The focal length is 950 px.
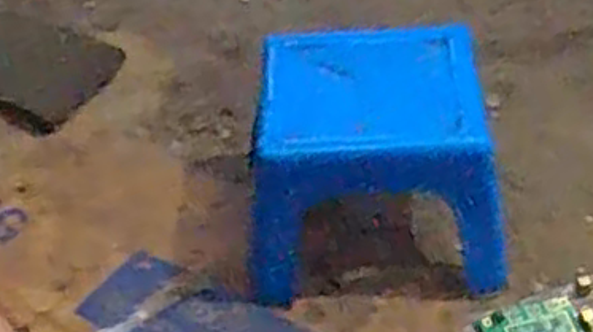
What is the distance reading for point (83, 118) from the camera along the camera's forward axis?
1.32 metres

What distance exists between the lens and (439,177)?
3.345 feet

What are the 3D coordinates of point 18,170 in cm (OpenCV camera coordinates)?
(-36.0, 0.6, 124.2)

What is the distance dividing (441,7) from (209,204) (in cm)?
53.9

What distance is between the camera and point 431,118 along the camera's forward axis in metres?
1.01

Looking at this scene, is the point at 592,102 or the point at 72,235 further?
the point at 592,102

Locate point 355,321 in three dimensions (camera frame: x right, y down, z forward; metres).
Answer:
(0.065, 0.173, 1.052)

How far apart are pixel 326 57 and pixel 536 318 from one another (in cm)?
57.0

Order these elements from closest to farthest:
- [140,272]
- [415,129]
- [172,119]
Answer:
1. [415,129]
2. [140,272]
3. [172,119]

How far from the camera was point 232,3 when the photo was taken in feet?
4.88

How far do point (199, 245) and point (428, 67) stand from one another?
34.5 cm

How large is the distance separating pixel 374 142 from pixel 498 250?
193 millimetres

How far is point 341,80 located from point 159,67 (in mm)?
385

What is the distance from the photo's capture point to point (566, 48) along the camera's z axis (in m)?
1.40

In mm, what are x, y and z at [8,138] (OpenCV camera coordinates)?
(-392, -37, 1307)

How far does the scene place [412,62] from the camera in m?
1.08

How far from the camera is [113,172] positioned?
4.077 ft

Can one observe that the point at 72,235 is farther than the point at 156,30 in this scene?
No

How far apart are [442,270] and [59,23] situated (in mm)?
755

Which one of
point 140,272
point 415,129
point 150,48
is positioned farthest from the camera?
point 150,48

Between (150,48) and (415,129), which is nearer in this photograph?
(415,129)

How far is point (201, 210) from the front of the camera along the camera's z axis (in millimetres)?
1180

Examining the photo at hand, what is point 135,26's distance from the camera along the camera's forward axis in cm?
147.2
